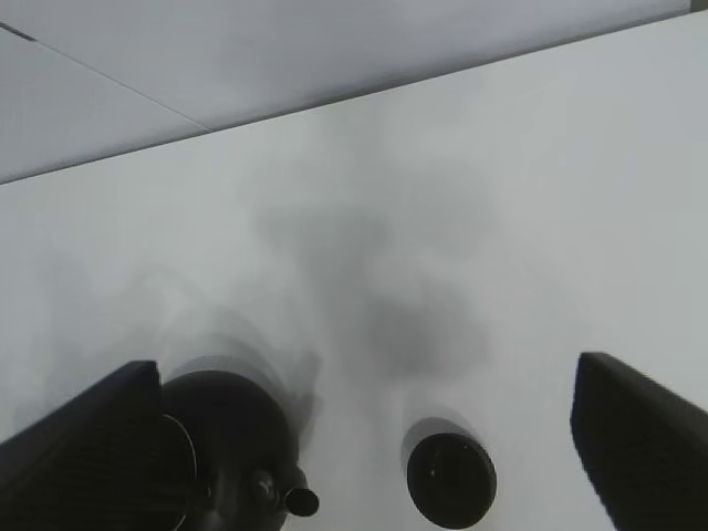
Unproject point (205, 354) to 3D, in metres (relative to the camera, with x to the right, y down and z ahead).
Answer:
(-0.119, 0.087, 0.444)

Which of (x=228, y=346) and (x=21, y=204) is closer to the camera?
(x=228, y=346)

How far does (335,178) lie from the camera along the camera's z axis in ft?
1.393

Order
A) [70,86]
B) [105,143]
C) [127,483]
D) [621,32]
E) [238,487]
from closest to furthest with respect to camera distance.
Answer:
[127,483], [238,487], [621,32], [70,86], [105,143]

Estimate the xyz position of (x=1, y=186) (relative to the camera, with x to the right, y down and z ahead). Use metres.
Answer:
(-0.381, -0.065, 0.605)

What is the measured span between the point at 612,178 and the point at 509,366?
131 mm

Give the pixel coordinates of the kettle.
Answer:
(227, 441)

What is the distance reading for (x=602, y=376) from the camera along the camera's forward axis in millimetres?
106

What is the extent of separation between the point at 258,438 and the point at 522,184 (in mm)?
230

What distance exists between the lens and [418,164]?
0.397m

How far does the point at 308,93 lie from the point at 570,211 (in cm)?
23.1

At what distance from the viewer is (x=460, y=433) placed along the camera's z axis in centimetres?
34.8

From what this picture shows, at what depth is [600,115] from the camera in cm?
35.1

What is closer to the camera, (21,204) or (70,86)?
(70,86)

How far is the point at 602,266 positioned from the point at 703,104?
0.110 metres

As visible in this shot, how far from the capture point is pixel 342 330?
397 mm

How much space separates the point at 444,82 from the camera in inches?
15.87

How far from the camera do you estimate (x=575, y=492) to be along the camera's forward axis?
31.5 centimetres
